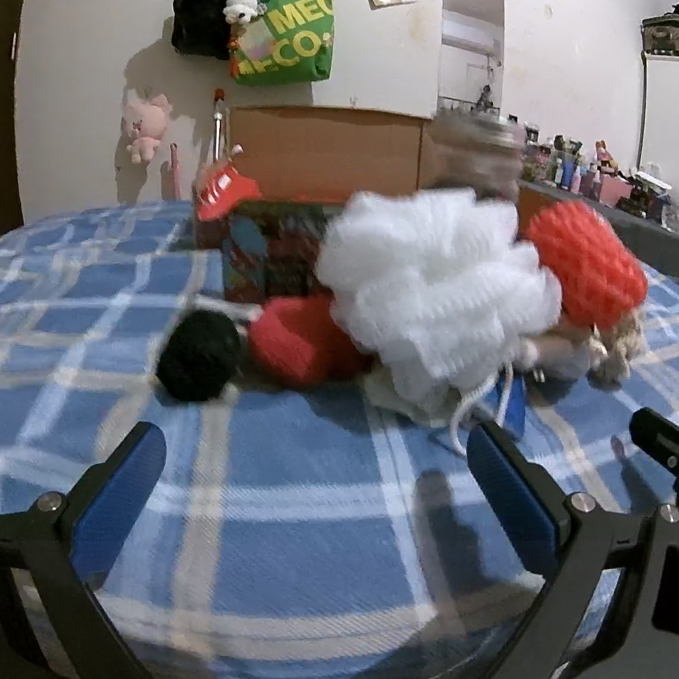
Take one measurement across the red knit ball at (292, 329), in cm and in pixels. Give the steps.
Actual size ≈ 4.3 cm
Opposite edges: (274, 299), (324, 380)
Apparent size = √((324 − 274)² + (380 − 299)²) = 95 px
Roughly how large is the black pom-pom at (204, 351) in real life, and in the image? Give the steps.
Actual size ≈ 4.1 cm
Opposite edges: (178, 401), (224, 314)
Apparent size = √((224 − 178)² + (401 − 314)²) = 98 px
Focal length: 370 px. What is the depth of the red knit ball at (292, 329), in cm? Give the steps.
Depth = focal length × actual size / apparent size = 370 × 4.3 / 95 = 16.7 cm
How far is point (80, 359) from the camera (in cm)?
16.2
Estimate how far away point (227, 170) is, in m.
0.436
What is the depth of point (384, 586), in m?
0.082
